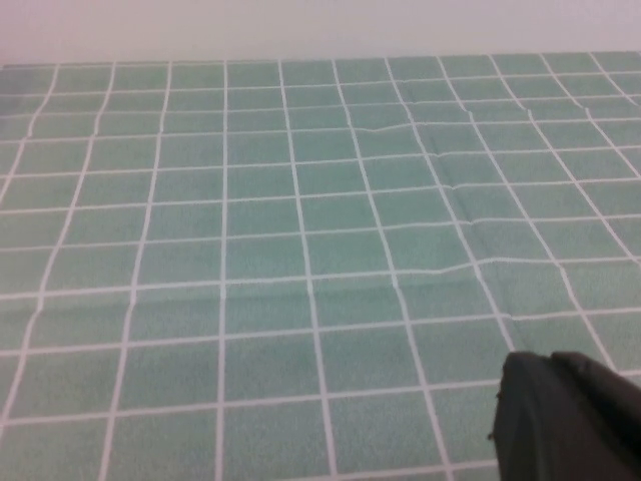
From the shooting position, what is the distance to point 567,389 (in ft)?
0.314

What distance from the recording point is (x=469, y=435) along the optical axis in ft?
0.852

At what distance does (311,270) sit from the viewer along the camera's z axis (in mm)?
338

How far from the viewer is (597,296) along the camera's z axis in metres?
0.323

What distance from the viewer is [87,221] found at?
375 millimetres

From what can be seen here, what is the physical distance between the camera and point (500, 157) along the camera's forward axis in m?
0.420

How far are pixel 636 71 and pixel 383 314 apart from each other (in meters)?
0.349

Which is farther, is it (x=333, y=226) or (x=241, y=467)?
(x=333, y=226)

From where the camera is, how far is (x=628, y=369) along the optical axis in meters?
0.288

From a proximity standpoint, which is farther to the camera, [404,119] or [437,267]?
[404,119]

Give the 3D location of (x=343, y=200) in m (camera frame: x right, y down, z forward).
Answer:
(0.018, -0.030, 0.385)

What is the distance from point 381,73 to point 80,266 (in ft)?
0.987

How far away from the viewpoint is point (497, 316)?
313mm

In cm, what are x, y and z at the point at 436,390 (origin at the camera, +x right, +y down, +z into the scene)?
(5.5, 6.5, 27.7)

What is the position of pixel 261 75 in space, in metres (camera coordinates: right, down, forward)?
(-0.045, -0.147, 0.519)

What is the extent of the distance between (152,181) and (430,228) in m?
0.185

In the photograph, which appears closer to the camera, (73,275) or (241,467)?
(241,467)

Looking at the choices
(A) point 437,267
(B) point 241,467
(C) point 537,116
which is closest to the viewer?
(B) point 241,467

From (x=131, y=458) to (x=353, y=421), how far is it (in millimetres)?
94

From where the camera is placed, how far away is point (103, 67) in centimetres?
52.8

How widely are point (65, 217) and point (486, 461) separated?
279 millimetres

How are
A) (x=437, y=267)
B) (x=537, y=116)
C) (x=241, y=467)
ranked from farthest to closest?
(x=537, y=116) → (x=437, y=267) → (x=241, y=467)

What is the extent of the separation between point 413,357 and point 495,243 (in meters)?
0.102
